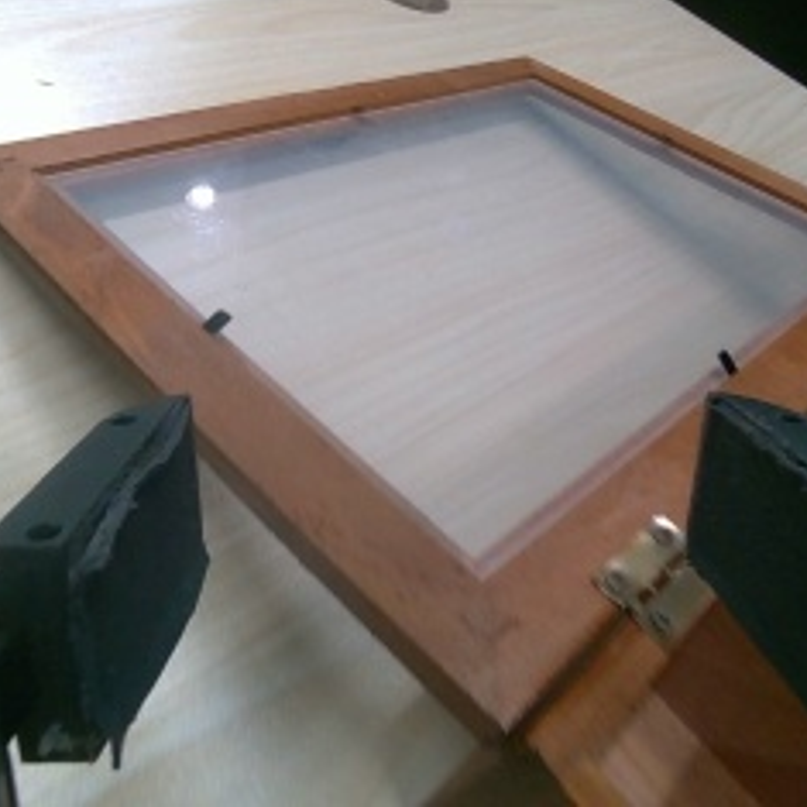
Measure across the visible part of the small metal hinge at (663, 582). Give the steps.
Physical span ≈ 1.5 cm
Edges: (630, 550), (696, 615)
Span in pixels = √((696 - 630)² + (615 - 550)²) = 93 px
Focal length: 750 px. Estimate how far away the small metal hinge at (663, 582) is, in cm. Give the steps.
Depth = focal length · physical span / span in pixels = 750 · 1.5 / 93 = 12.1 cm
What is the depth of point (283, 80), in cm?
30.1
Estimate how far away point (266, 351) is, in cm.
18.3
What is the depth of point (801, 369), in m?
0.195
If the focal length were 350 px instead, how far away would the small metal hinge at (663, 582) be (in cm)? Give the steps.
Depth = focal length · physical span / span in pixels = 350 · 1.5 / 93 = 5.6 cm
